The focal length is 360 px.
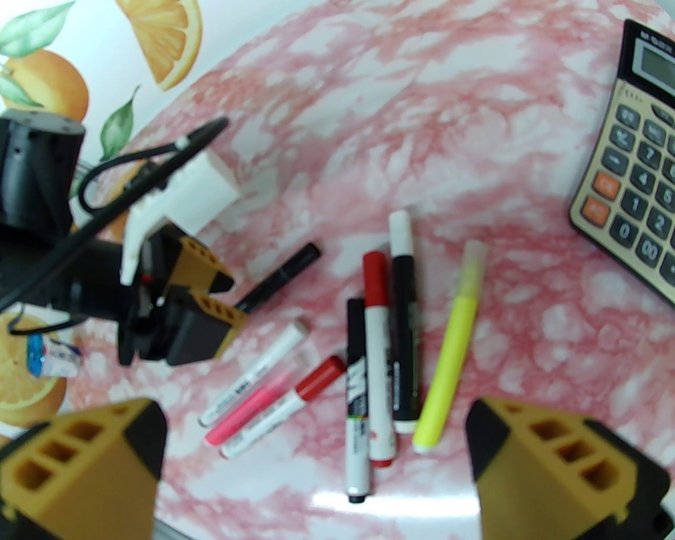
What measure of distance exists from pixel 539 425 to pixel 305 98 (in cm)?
35.9

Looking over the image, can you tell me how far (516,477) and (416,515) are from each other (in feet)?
0.531

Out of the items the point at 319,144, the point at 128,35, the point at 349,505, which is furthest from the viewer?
the point at 128,35

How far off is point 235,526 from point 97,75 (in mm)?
769

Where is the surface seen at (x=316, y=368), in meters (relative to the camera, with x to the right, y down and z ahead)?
(0.000, 0.080, 0.238)

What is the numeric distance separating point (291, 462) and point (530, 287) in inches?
8.33

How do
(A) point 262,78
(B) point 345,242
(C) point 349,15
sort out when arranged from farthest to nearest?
(A) point 262,78, (C) point 349,15, (B) point 345,242

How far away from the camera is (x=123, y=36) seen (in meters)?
0.458

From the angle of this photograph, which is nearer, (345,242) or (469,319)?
(469,319)

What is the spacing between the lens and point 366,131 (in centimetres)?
28.8

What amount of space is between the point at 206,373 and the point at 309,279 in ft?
0.476

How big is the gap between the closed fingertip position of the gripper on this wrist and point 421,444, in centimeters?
12.4

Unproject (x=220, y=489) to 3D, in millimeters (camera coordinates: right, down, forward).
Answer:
(-92, 224, 267)

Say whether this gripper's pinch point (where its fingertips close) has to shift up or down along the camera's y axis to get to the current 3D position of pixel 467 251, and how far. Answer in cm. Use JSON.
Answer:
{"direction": "up", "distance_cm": 5.1}

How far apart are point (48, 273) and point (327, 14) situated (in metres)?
0.443

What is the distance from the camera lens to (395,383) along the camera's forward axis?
20.1cm

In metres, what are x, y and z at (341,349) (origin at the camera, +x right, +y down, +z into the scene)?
(0.018, 0.067, 0.243)

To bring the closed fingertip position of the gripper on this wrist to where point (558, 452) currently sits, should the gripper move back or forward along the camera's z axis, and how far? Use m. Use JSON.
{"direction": "back", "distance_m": 0.037}

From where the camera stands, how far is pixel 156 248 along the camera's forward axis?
228mm

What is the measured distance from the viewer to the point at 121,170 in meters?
0.652

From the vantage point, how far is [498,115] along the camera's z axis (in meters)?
0.220

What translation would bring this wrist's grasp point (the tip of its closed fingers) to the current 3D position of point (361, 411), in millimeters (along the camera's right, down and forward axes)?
(26, 50, 116)

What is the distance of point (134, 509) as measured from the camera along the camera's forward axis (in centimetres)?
6.3

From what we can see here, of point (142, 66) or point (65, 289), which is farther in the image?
point (142, 66)

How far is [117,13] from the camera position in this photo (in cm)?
40.8

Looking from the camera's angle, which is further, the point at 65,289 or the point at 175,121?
the point at 175,121

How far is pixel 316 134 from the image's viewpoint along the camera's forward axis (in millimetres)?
323
